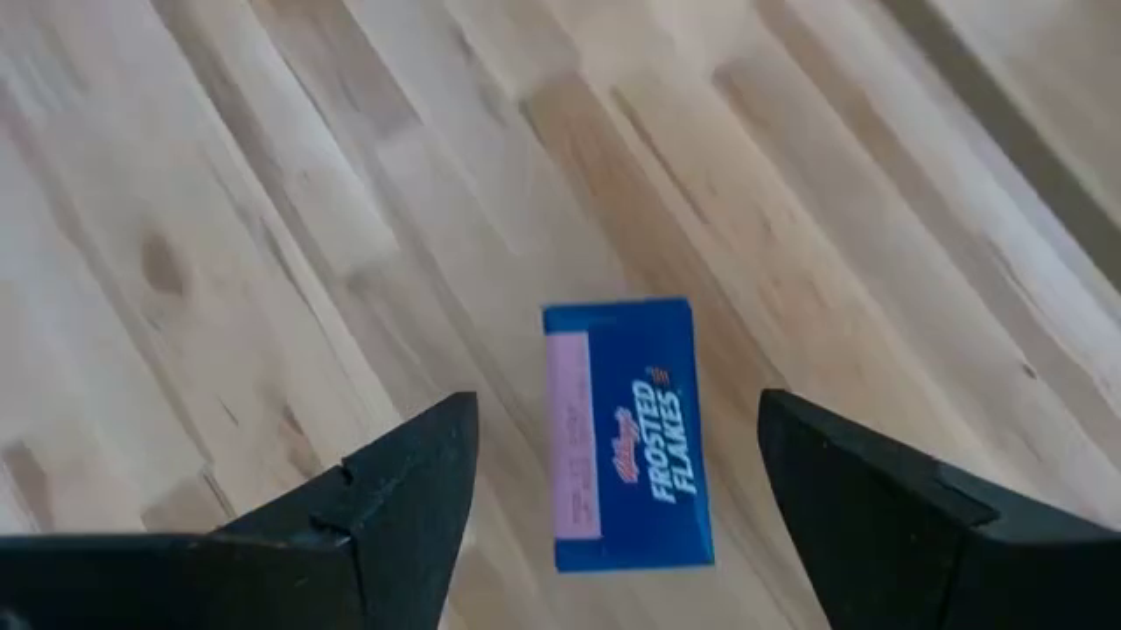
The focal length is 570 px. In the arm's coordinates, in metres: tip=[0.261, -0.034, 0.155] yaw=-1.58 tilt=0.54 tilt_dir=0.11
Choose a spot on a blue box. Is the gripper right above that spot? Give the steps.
Blue box: at (619, 433)
Going straight down, the gripper lands at: (623, 413)
Gap right in the image ≈ -0.001 m
Gap up in the image ≈ -0.005 m
Image right, in the arm's axes = (cos(yaw), sin(yaw)) = (cos(-1.58), sin(-1.58)) = (-0.009, -1.000)
Image up, in the arm's axes = (-sin(yaw), cos(yaw)) = (1.000, -0.009)
Move = gap right × image right + gap up × image up = -0.001 × (-0.009, -1.000) + (-0.005) × (1.000, -0.009) = (-0.005, 0.001) m
Goal = tip + move = (0.261, -0.034) + (-0.005, 0.001) = (0.256, -0.033) m
Distance to move = √((-0.005)² + 0.001²) = 0.005 m
Lined up (within 0.02 m)? 0.005 < 0.02, so yes
